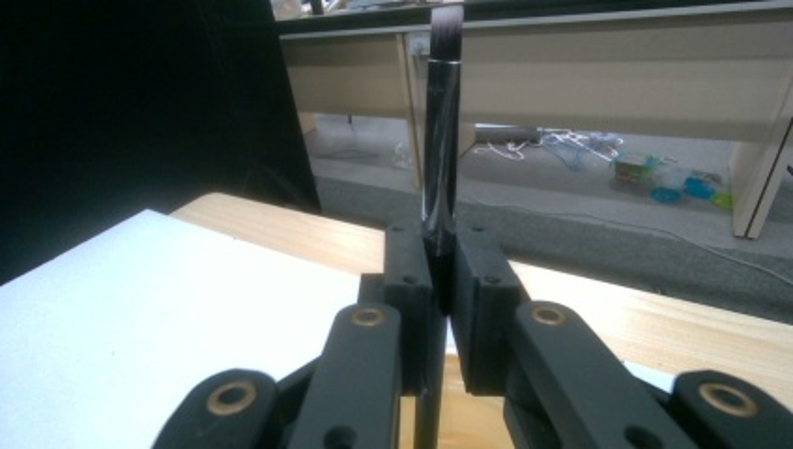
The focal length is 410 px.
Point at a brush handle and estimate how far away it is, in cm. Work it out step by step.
Position in the image: (438, 195)
Edges: (436, 255), (444, 63)
Apparent size = √((444 − 436)² + (255 − 63)²) = 192 px
Physical size ≈ 4.3 cm
Distance from the camera = focal length × physical size ÷ apparent size = 410 × 4.3 ÷ 192 = 9.2 cm
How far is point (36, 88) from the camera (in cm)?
100.9
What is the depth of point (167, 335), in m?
0.349
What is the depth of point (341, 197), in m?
2.047
